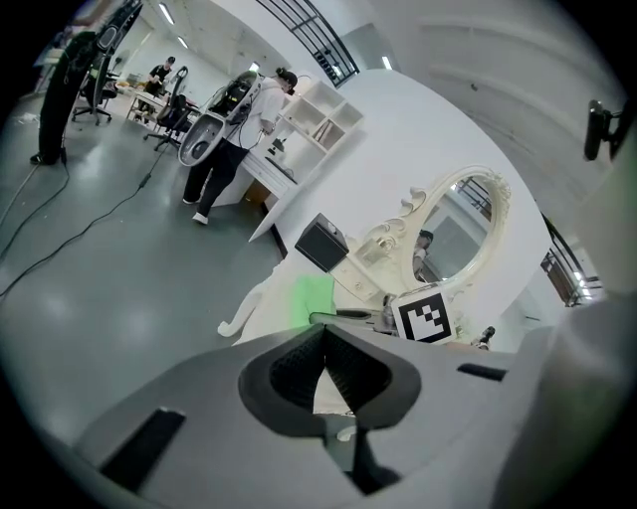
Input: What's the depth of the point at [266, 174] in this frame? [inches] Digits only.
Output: 50.1
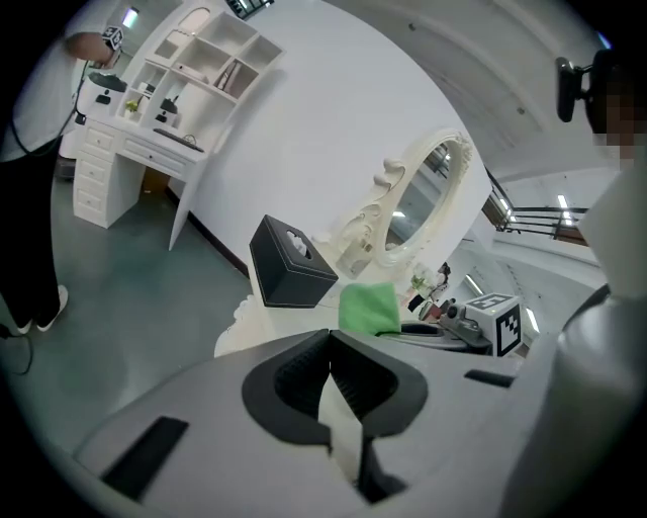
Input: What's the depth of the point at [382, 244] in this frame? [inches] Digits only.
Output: 20.8
